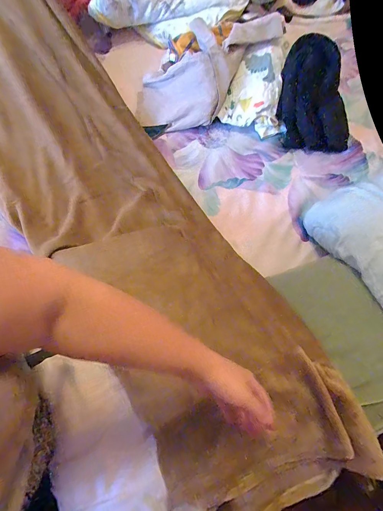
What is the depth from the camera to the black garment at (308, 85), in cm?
75.7
